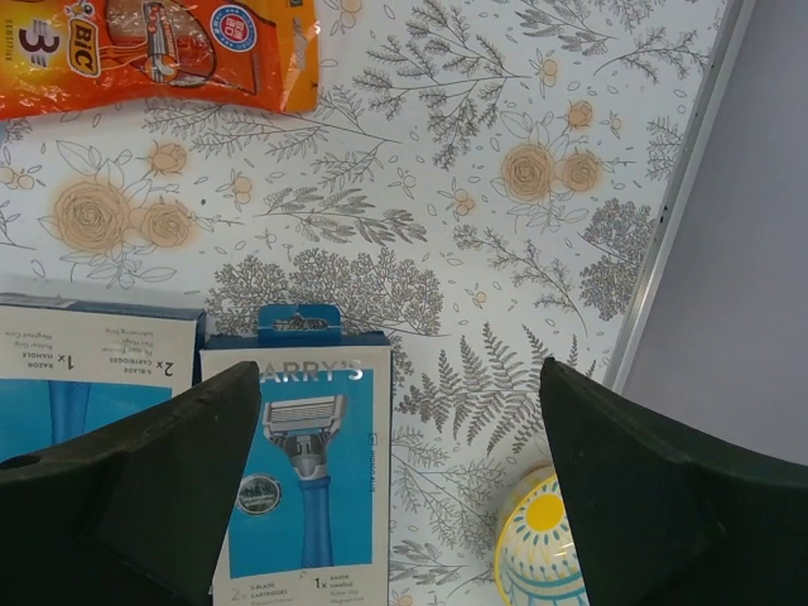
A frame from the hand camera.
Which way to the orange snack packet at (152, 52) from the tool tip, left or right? Left
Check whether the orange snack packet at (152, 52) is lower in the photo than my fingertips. No
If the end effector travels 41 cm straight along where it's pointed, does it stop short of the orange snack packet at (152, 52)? No
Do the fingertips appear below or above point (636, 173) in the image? Below
